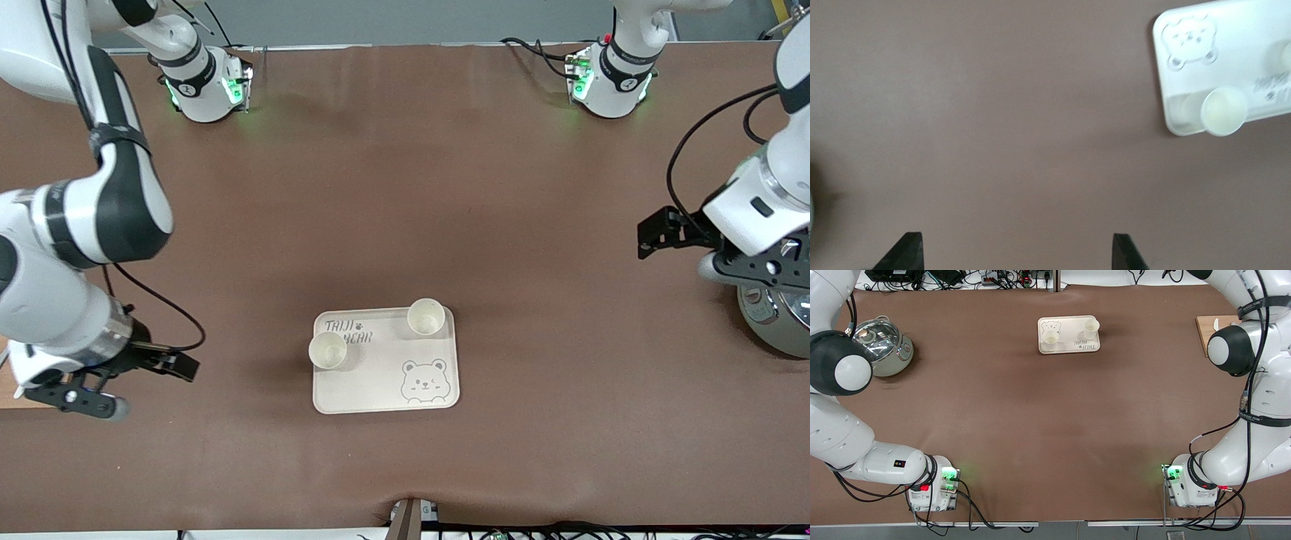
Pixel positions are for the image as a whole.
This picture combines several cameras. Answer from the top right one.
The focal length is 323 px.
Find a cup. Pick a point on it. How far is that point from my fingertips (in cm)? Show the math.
Where the fingertips would meet: at (1017, 250), depth ≈ 16.4 cm
Cup: at (1223, 109), depth ≈ 50.5 cm
Forward = object depth − fingertip depth = 50.5 − 16.4 = 34.1 cm
Right of the fingertips ≈ 30.3 cm
Down from the fingertips ≈ -9.2 cm
Straight-line distance = √(forward² + right² + down²) = √(34.1² + 30.3² + (-9.2)²) = 46.5 cm
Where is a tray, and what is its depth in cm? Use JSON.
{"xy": [1243, 33], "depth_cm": 57.6}
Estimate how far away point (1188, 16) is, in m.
0.56
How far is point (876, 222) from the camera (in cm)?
57.0
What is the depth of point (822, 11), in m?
0.52
